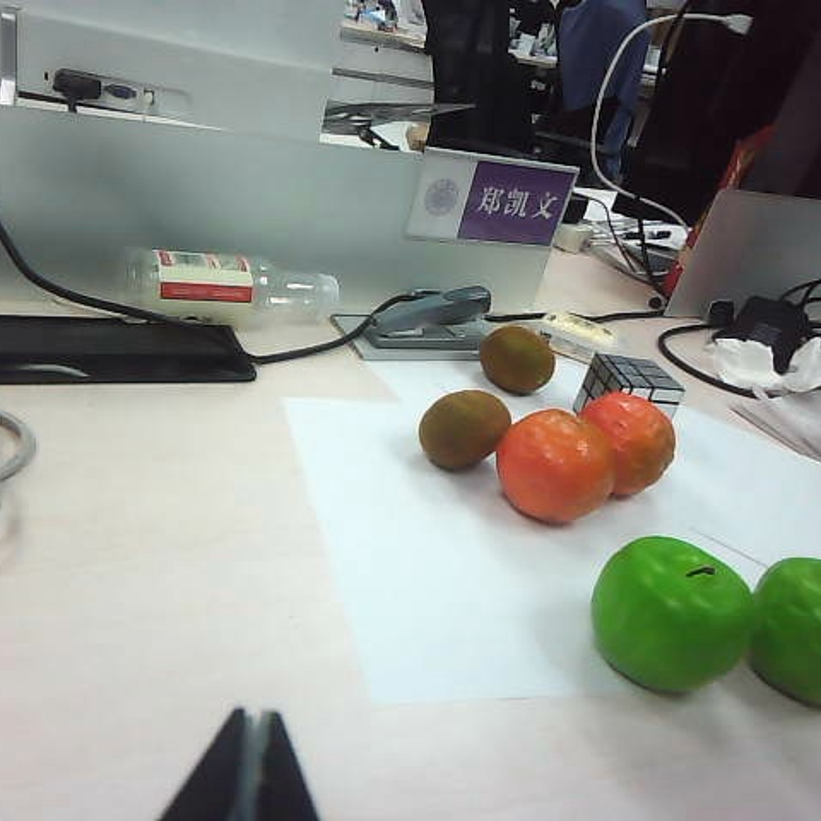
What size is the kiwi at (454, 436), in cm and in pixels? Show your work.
Real size: about 6.5 cm
Edges: (431, 460), (493, 397)
Size in the image = sqrt((493 - 431)^2 + (460 - 397)^2) = 88 px
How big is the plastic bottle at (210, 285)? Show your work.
Real size: about 20.0 cm
Edges: (127, 271), (335, 307)
Size in the image = sqrt((335 - 127)^2 + (307 - 271)^2) = 211 px
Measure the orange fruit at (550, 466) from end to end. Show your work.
Real size: about 7.4 cm
Edges: (498, 466), (613, 466)
Size in the image = 613 - 498 = 115 px
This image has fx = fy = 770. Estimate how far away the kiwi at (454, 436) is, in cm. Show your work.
Depth = focal length * real size / size in the image = 770 * 6.5 / 88 = 56.9 cm
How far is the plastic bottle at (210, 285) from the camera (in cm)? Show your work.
Depth = focal length * real size / size in the image = 770 * 20.0 / 211 = 73.0 cm
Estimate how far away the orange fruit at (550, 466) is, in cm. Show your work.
Depth = focal length * real size / size in the image = 770 * 7.4 / 115 = 49.5 cm
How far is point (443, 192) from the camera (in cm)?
76.6
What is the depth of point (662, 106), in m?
1.044
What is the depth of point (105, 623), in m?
0.397
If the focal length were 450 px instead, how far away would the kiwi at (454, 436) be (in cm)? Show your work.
Depth = focal length * real size / size in the image = 450 * 6.5 / 88 = 33.2 cm
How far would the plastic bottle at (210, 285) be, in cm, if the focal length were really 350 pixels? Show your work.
Depth = focal length * real size / size in the image = 350 * 20.0 / 211 = 33.2 cm
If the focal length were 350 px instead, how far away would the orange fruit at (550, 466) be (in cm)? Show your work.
Depth = focal length * real size / size in the image = 350 * 7.4 / 115 = 22.5 cm
